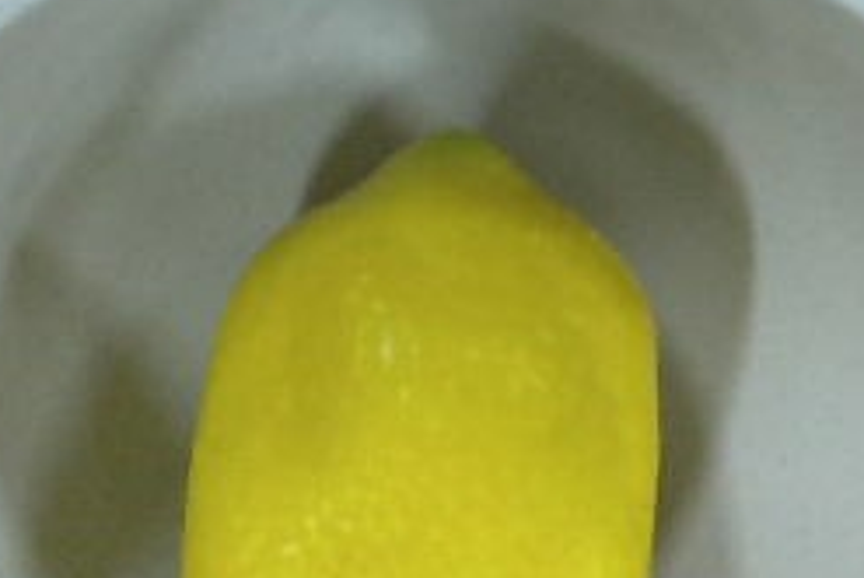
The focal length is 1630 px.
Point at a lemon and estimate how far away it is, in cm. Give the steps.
Pixel: (418, 565)
Edges: (190, 496), (650, 535)
Size in the image = √((650 - 190)² + (535 - 496)²) = 462 px
True size ≈ 5.4 cm
Depth = focal length × true size / size in the image = 1630 × 5.4 / 462 = 19.1 cm
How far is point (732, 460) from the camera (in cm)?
23.0
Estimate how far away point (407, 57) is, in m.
0.219
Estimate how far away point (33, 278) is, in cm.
20.7
